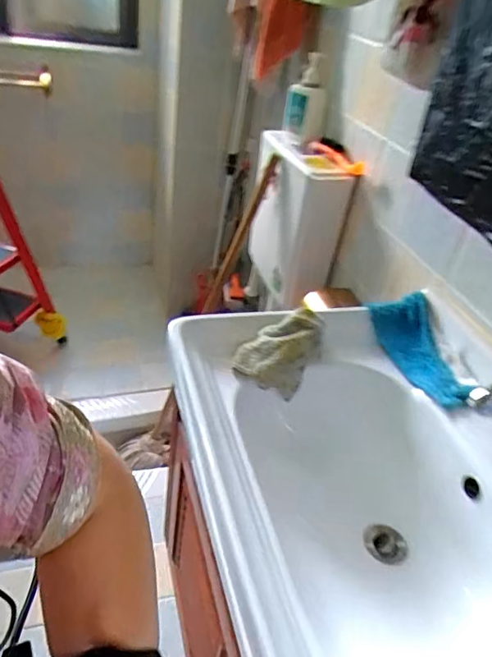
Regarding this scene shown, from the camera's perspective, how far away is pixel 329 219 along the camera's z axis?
1.265m

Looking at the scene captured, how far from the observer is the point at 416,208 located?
0.987 m

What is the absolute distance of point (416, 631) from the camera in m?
0.644

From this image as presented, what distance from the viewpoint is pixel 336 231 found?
1284mm

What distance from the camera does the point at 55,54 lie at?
1.623 m

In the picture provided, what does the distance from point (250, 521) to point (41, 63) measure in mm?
1691

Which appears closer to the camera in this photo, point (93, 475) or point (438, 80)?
point (93, 475)

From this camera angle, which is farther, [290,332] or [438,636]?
[290,332]

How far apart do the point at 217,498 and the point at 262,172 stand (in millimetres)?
937

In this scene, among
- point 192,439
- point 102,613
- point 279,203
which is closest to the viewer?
point 102,613

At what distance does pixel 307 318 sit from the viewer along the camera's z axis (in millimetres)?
810

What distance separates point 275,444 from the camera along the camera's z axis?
0.779 meters

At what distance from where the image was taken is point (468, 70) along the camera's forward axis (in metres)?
0.612

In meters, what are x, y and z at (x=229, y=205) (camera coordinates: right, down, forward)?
(-0.056, -0.409, 1.696)

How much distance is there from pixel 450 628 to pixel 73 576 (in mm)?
530

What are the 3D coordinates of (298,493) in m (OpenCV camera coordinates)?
(0.078, 0.246, 0.762)

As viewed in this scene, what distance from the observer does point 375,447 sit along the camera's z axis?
29.77 inches

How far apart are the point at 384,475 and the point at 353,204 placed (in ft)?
2.156

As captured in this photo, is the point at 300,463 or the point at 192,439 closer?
the point at 192,439

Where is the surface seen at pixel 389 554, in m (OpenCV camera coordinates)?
(0.200, 0.314, 0.707)

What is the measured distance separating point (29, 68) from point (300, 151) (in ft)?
3.351

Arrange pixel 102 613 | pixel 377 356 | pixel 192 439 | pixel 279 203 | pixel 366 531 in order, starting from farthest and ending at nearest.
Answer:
pixel 279 203
pixel 377 356
pixel 366 531
pixel 192 439
pixel 102 613

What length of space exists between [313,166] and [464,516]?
0.785m
